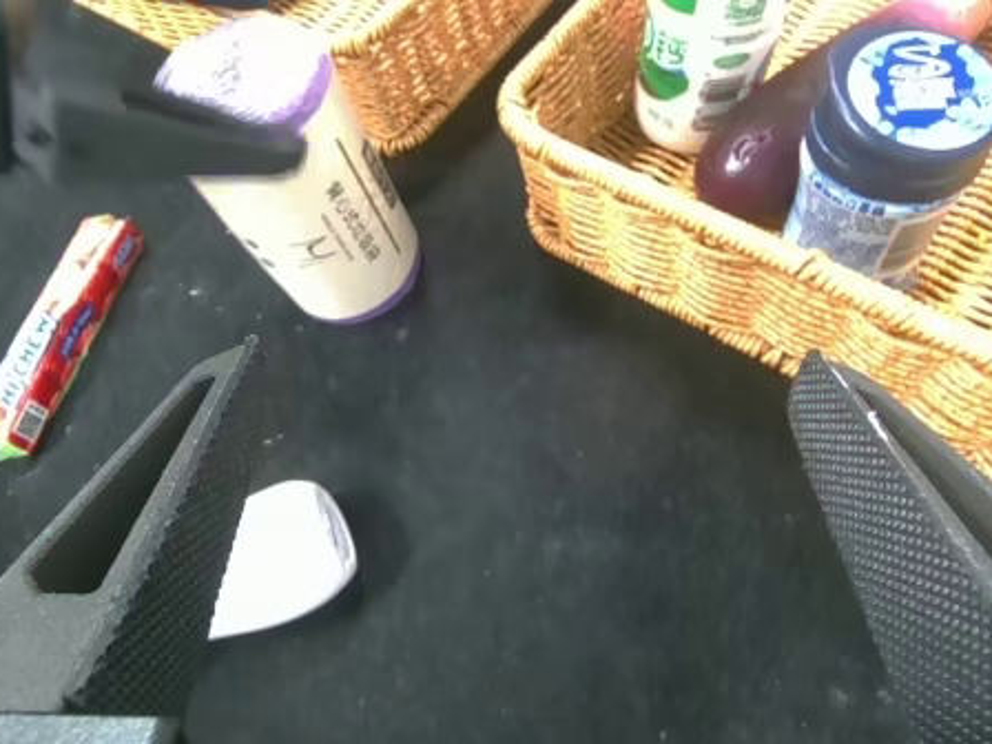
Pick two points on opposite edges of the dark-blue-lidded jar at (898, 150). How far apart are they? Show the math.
Physical span ≈ 4.7 cm
Opposite edges: (813, 114), (971, 182)
Span in the image = √((971 − 813)² + (182 − 114)²) = 172 px
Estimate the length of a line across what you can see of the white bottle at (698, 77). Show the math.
Physical span ≈ 4.6 cm
Opposite edges: (638, 77), (762, 77)
Span in the image = 762 − 638 = 124 px
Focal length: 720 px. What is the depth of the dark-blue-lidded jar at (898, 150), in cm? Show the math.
Depth = focal length × physical span ÷ span in the image = 720 × 4.7 ÷ 172 = 19.7 cm
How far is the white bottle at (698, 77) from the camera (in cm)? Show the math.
Depth = focal length × physical span ÷ span in the image = 720 × 4.6 ÷ 124 = 26.7 cm
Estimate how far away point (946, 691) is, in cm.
8.3
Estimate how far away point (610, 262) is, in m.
0.291
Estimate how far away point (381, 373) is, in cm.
31.0
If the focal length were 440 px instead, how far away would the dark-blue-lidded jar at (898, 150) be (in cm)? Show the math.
Depth = focal length × physical span ÷ span in the image = 440 × 4.7 ÷ 172 = 12.0 cm
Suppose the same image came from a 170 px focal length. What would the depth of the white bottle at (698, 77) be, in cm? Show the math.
Depth = focal length × physical span ÷ span in the image = 170 × 4.6 ÷ 124 = 6.3 cm
